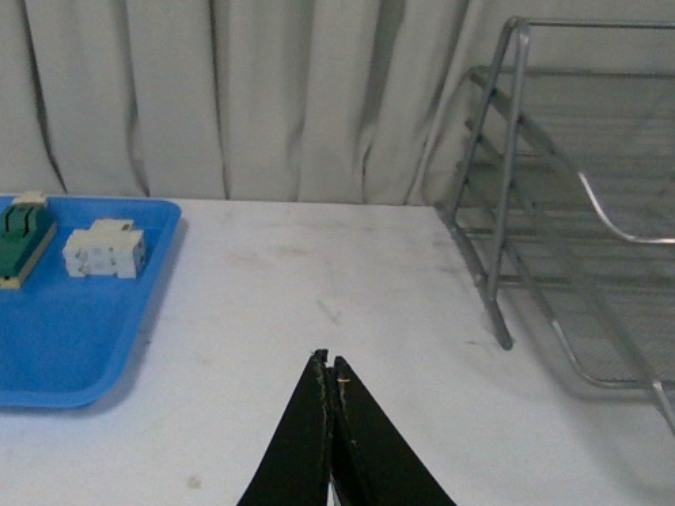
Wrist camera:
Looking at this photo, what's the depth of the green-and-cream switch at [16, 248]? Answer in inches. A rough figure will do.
roughly 23 in
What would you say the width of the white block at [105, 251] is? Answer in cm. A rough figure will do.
roughly 8 cm
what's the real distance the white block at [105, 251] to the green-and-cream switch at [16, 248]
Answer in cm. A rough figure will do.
roughly 10 cm
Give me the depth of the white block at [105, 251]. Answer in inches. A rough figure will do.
roughly 22 in
